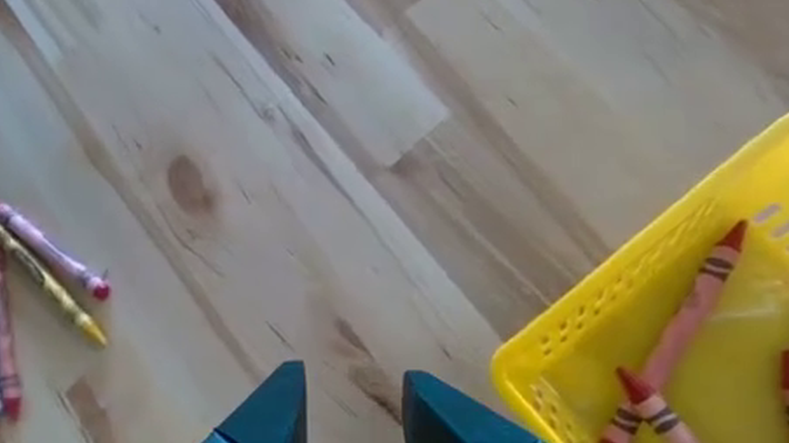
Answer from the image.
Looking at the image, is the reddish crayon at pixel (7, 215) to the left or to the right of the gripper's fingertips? left
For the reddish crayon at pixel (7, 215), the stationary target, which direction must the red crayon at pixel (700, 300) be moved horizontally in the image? left
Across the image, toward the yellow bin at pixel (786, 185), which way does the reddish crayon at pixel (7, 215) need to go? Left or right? right
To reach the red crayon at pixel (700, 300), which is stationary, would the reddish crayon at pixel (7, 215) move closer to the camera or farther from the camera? closer
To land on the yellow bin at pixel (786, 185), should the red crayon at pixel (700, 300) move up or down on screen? up
